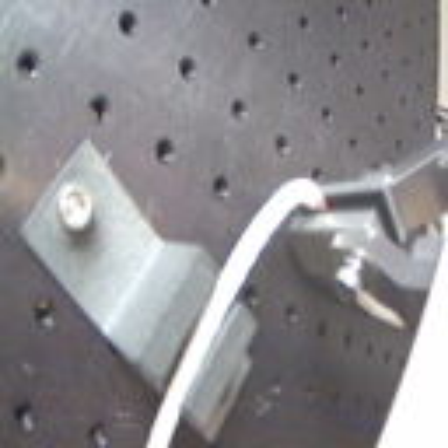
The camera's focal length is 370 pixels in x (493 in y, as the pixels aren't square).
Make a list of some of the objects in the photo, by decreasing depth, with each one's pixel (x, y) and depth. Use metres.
- gray metal bracket: [145, 292], 0.103 m
- silver metal screw: [75, 211], 0.095 m

